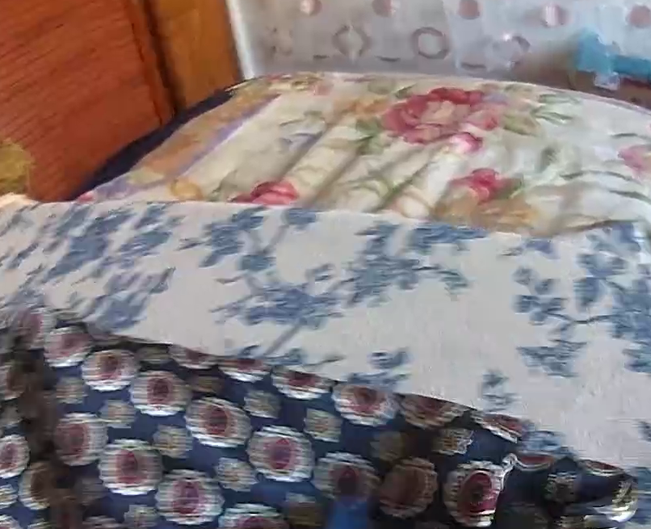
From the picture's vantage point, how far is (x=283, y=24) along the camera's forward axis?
1.97 m

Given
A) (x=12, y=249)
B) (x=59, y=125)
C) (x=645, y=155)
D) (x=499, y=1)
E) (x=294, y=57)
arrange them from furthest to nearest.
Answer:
(x=294, y=57) > (x=499, y=1) > (x=59, y=125) > (x=645, y=155) > (x=12, y=249)

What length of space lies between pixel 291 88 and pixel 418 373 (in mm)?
1175

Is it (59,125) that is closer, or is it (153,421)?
(153,421)

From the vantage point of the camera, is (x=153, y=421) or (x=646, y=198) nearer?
(x=153, y=421)

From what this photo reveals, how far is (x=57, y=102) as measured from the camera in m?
0.99

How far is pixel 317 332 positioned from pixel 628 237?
476 mm

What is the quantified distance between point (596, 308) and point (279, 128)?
976 millimetres

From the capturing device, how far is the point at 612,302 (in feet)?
0.52

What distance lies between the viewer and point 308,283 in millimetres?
202

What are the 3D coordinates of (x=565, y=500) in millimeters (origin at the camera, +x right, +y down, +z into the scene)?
(54, 52, 93)

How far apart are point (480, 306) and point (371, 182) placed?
24.86 inches

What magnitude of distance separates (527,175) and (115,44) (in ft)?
3.30

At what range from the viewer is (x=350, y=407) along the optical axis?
0.13 m

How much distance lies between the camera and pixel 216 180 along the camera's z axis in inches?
36.16

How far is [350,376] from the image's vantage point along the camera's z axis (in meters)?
0.16

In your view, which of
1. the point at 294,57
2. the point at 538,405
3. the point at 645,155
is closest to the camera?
the point at 538,405

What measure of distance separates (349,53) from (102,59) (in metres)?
1.12

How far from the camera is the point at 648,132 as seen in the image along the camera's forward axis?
840 millimetres

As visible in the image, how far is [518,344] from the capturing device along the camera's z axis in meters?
0.15

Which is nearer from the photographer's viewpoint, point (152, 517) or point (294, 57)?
point (152, 517)

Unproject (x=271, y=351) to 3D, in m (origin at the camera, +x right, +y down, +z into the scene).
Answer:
(-0.020, 0.031, 0.177)

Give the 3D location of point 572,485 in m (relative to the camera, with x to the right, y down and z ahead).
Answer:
(0.057, 0.050, 0.096)
